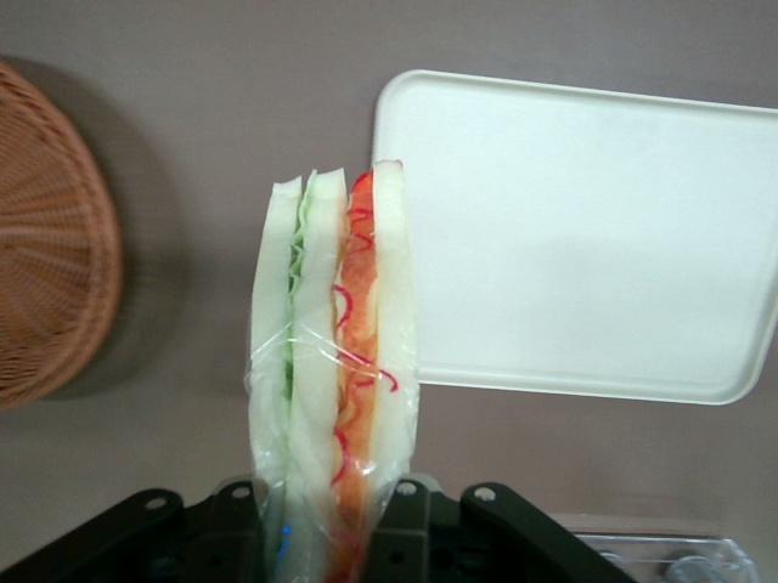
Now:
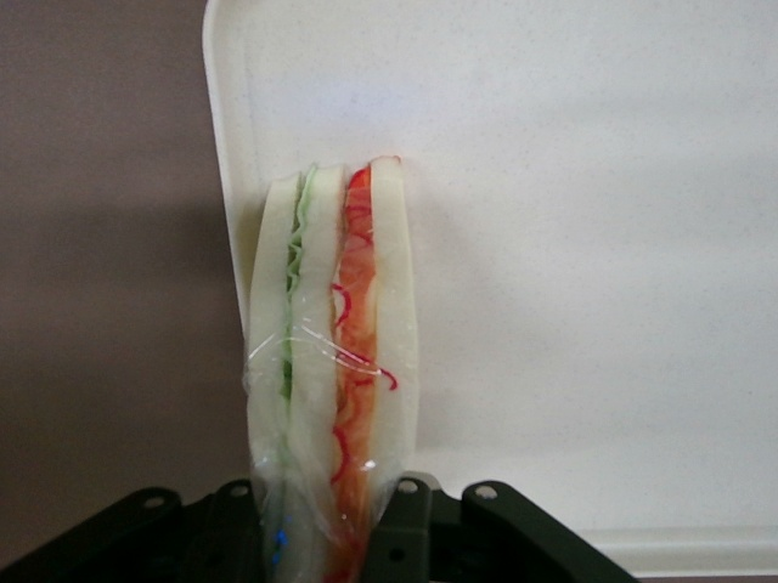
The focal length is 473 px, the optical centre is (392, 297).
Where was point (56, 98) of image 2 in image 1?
[303, 119]
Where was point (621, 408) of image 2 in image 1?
[541, 302]
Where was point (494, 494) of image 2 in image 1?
on the gripper
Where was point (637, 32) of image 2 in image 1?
[559, 127]
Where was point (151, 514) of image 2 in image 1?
on the gripper
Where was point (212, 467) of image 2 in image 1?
hidden
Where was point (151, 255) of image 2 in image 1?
hidden
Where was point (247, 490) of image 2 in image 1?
on the gripper
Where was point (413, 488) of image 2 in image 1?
on the gripper
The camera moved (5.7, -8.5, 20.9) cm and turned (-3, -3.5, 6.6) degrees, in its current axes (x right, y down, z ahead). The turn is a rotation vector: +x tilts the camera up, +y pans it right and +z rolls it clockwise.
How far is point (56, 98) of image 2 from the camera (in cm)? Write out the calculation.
In image 1: (303, 119)
Lens distortion: small
Corrected for the turn = (303, 119) rotated by (3, 3.5, -6.6) degrees = (310, 102)
Parallax in x = 310 − 56 = 254 px
Pixels from centre = 310 − 392 = -82 px
Depth = (focal length × move right − pixels from centre × move ahead) ÷ parallax = (473 × 5.7 − (-82) × 20.9) ÷ 254 = (2696.1 − (-1713.8)) ÷ 254 = 4409.9 ÷ 254 = 17.4 cm
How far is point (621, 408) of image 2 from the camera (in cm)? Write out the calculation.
In image 1: (541, 302)
Lens distortion: small
Corrected for the turn = (541, 302) rotated by (3, 3.5, -6.6) degrees = (572, 258)
Parallax in y = 258 − 408 = -150 px
Pixels from centre = 258 − 297 = -39 px
Depth = (focal length × move down − pixels from centre × move ahead) ÷ parallax = (473 × (-8.5) − (-39) × 20.9) ÷ (-150) = (-4020.5 − (-815.1)) ÷ (-150) = -3205.4 ÷ (-150) = 21.4 cm
